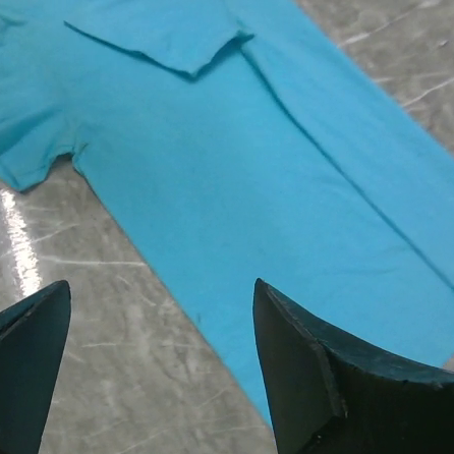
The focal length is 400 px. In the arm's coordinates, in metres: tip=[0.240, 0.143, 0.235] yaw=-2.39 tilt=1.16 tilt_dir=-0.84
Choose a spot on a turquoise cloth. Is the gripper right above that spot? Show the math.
Turquoise cloth: pixel (243, 153)
Spot straight below the gripper: (158, 332)
Error right in the picture: about 0.087 m
Error up in the picture: about 0.182 m
Picture right, in the arm's axes = (cos(yaw), sin(yaw)) = (cos(-2.39), sin(-2.39)) = (-0.731, -0.683)
Picture up, in the arm's axes = (-sin(yaw), cos(yaw)) = (0.683, -0.731)
Move = error right * picture right + error up * picture up = 0.087 * (-0.731, -0.683) + 0.182 * (0.683, -0.731) = (0.061, -0.192) m
Goal = tip + move = (0.240, 0.143) + (0.061, -0.192) = (0.301, -0.049) m
Distance to move = sqrt(0.061^2 + (-0.192)^2) = 0.201 m
Lined up (within 0.02 m)? 0.201 >= 0.02, so no
